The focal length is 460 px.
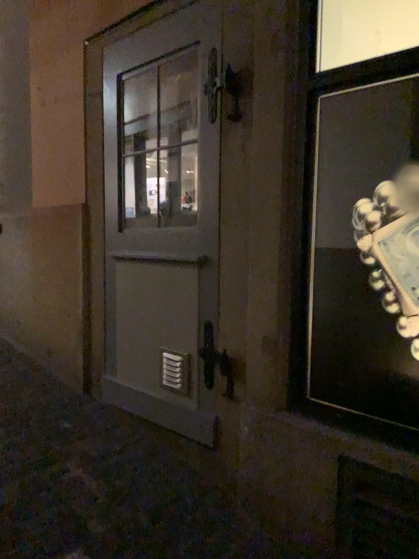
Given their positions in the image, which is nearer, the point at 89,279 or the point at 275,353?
the point at 275,353

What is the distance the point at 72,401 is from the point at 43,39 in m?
2.23

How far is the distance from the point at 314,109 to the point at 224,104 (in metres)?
0.40

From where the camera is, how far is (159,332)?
2236mm

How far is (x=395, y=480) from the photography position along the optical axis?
1400 millimetres

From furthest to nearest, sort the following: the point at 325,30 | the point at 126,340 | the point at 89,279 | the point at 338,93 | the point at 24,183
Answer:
the point at 24,183, the point at 89,279, the point at 126,340, the point at 325,30, the point at 338,93

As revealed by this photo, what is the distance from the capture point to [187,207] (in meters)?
2.17

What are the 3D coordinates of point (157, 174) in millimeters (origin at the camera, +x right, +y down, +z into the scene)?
(-254, -486, 2289)

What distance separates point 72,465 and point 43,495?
21 centimetres

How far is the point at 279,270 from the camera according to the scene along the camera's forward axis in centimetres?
171

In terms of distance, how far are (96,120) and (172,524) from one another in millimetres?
2021

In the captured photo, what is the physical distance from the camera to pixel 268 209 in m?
1.73

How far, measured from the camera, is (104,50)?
2453 mm

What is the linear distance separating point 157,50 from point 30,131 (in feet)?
4.27

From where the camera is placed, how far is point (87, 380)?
8.85 ft

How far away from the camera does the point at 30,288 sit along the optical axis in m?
3.19

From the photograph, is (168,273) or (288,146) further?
(168,273)

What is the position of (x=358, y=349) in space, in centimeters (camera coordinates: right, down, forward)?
(135, 69, 422)

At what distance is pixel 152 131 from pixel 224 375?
4.10 feet

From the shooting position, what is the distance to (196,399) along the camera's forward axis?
82.1 inches

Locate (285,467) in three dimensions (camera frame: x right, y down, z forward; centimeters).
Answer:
(28, 70, 169)

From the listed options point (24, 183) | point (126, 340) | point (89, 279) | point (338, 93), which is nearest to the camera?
point (338, 93)

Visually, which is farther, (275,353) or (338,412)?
(275,353)
